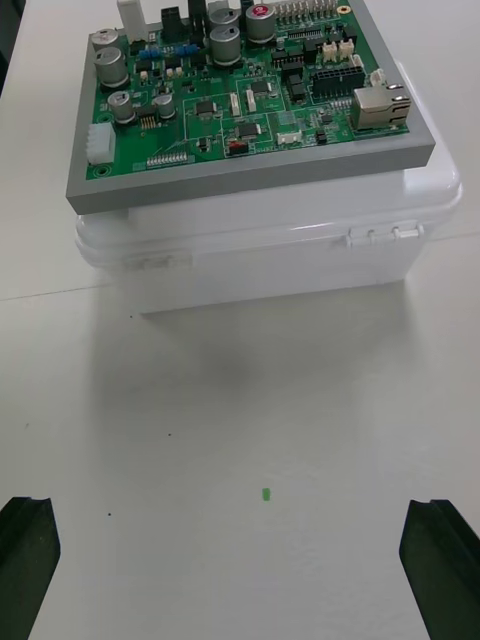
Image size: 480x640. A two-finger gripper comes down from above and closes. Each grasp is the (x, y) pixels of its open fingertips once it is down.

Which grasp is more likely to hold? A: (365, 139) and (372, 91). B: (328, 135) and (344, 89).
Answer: A

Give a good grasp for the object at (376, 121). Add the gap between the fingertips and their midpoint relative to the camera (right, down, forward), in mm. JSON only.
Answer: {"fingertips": [[320, 118], [433, 105]], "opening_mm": 59, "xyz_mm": [75, -110, 206]}

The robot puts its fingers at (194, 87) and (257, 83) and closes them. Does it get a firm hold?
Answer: No

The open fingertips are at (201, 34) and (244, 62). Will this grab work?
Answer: Yes

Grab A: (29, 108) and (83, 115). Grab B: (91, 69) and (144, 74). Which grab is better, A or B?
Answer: B

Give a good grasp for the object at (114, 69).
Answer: [[84, 85], [145, 66]]

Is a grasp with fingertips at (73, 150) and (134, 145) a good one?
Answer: Yes

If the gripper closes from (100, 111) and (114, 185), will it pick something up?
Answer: No

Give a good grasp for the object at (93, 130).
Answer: [[73, 150], [133, 144]]

